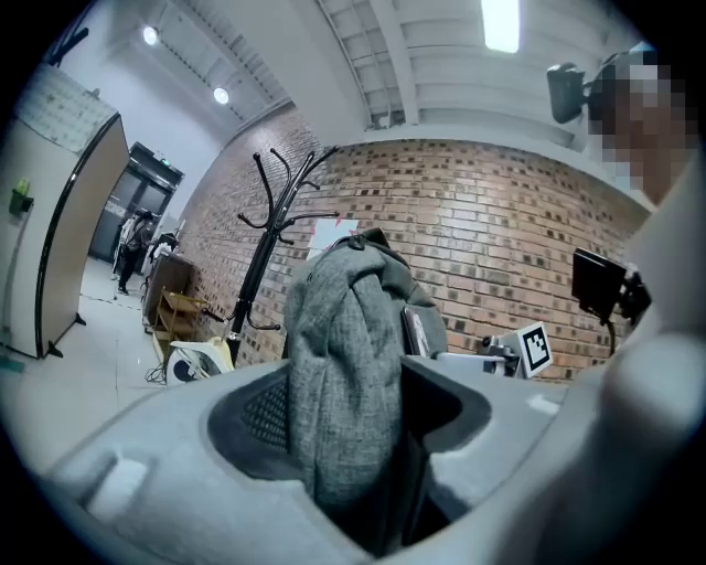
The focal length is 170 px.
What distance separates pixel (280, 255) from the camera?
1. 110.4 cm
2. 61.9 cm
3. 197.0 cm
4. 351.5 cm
1
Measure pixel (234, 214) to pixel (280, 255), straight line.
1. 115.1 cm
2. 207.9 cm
1
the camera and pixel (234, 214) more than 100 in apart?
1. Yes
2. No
2
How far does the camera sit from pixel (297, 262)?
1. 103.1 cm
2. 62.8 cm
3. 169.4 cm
1
